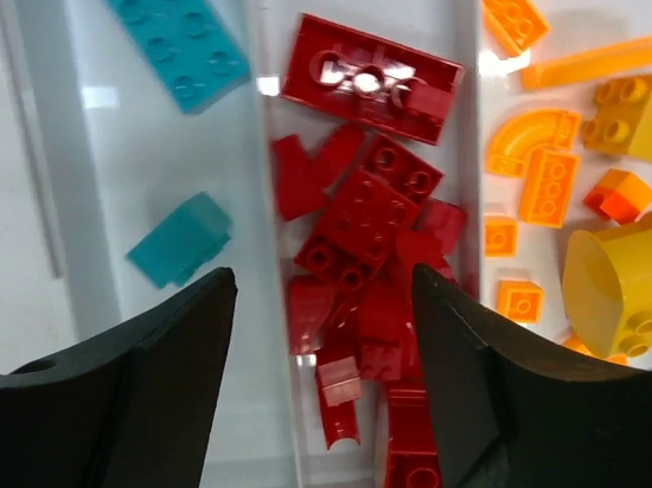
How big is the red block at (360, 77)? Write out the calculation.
Real size ~ 6.1 cm
Endpoints: (292, 54), (449, 107)
Size in the image = sqrt((449 - 292)**2 + (107 - 54)**2) = 166 px
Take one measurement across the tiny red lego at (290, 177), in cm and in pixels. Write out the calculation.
Real size ~ 3.2 cm
Endpoints: (275, 140), (306, 214)
Size in the image = sqrt((306 - 275)**2 + (214 - 140)**2) = 80 px
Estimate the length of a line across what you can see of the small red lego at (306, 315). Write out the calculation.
Real size ~ 1.8 cm
Endpoints: (287, 315), (328, 315)
Size in the image = 328 - 287 = 41 px
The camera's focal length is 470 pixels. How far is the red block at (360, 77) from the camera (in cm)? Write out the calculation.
Distance = focal length * real size / size in the image = 470 * 6.1 / 166 = 17.3 cm
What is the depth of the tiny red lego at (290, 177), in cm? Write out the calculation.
Distance = focal length * real size / size in the image = 470 * 3.2 / 80 = 18.8 cm
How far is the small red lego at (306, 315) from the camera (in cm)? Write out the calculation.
Distance = focal length * real size / size in the image = 470 * 1.8 / 41 = 20.6 cm
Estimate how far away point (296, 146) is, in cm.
18.6
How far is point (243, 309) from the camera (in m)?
0.22
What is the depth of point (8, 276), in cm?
22.0
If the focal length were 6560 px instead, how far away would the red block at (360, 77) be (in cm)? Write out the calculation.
Distance = focal length * real size / size in the image = 6560 * 6.1 / 166 = 241.1 cm
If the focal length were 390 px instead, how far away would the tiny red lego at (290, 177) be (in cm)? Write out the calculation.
Distance = focal length * real size / size in the image = 390 * 3.2 / 80 = 15.6 cm
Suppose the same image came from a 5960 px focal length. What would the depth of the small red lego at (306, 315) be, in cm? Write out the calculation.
Distance = focal length * real size / size in the image = 5960 * 1.8 / 41 = 261.7 cm
